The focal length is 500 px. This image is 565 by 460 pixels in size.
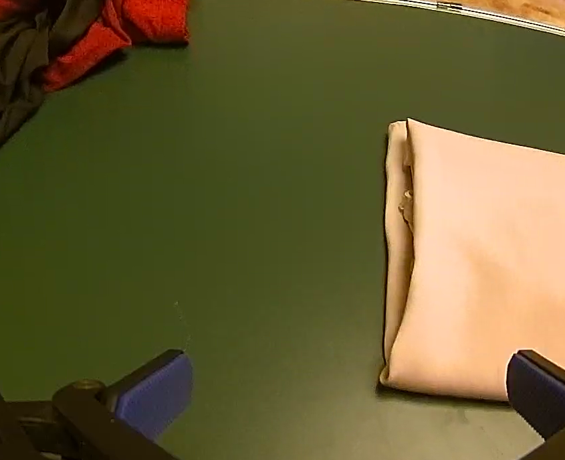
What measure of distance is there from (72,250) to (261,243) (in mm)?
135

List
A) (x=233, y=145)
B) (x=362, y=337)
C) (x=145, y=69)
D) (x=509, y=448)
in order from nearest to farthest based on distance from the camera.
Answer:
1. (x=509, y=448)
2. (x=362, y=337)
3. (x=233, y=145)
4. (x=145, y=69)

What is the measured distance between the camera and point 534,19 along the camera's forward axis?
0.585 m

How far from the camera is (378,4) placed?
0.554 m

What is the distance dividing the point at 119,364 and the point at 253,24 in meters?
0.394

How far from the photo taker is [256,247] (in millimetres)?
328

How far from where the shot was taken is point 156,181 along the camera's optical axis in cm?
36.8

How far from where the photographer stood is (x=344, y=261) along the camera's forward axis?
31.9 centimetres

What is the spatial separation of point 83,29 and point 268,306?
341mm

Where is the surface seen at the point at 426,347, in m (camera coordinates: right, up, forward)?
(0.076, -0.062, 0.251)

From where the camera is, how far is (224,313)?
29.8cm

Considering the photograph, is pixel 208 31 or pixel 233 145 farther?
pixel 208 31

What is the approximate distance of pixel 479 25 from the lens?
1.733 feet

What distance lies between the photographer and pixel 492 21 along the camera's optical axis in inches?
21.18

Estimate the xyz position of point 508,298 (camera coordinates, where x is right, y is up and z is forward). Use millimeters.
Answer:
(127, -39, 259)

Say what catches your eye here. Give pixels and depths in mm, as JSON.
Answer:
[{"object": "red garment", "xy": [157, 1], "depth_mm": 506}, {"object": "pale pink garment", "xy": [546, 252], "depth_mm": 274}, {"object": "green mat", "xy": [212, 171], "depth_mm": 373}]

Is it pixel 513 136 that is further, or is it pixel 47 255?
pixel 513 136

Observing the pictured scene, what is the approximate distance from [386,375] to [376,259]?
3.46 inches
